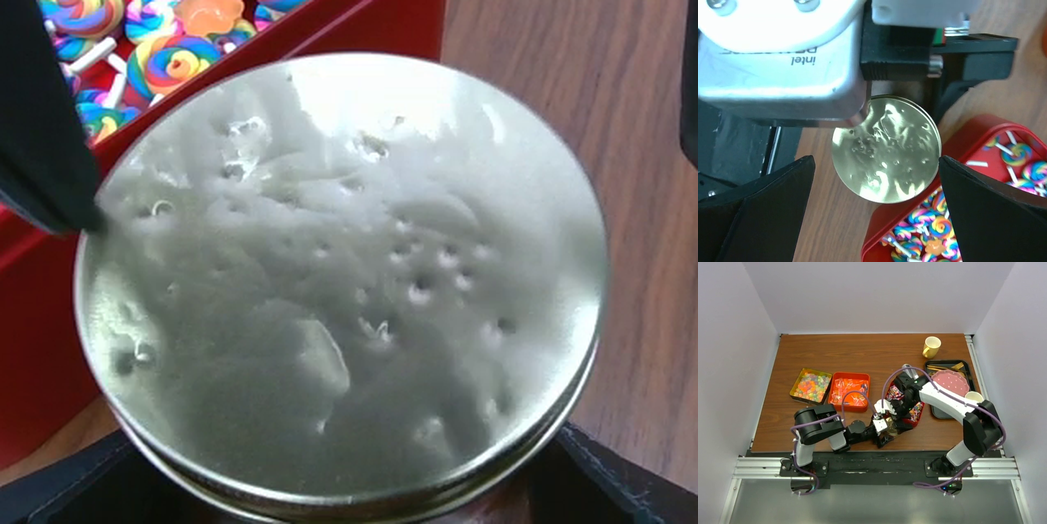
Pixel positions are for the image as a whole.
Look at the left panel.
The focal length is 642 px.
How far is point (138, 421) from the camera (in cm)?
8.4
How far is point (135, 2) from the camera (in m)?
0.204
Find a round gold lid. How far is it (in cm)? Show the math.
Pixel: (343, 282)
Edge pixels: (75, 293), (605, 293)
Apparent span = 605 − 75 = 530 px
Physical span ≈ 7.7 cm
Distance = focal length × physical span / apparent span = 642 × 7.7 / 530 = 9.3 cm
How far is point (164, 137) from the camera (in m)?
0.105
